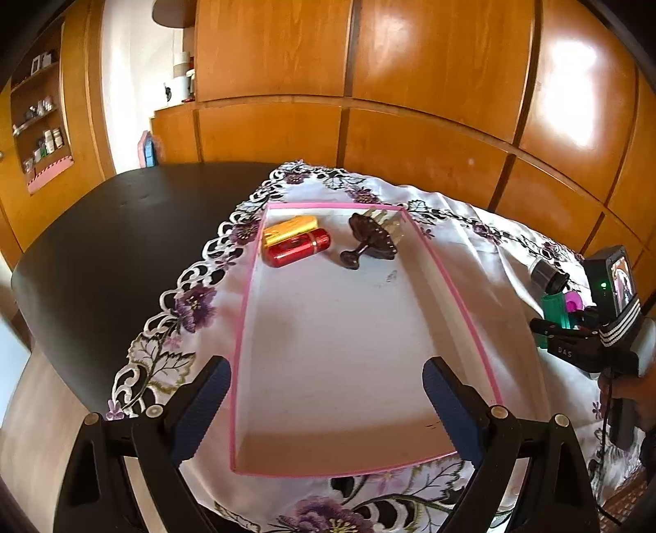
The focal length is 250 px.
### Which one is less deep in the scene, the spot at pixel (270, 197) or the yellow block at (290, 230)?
the yellow block at (290, 230)

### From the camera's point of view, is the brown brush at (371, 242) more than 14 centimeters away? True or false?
true

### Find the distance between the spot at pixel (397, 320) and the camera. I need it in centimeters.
roughly 22.1 centimeters

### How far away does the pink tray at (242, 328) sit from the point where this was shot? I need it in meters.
roughly 0.176 meters

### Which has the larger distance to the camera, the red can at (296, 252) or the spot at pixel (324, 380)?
the red can at (296, 252)

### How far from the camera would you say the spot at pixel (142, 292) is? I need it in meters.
roughly 0.227 meters

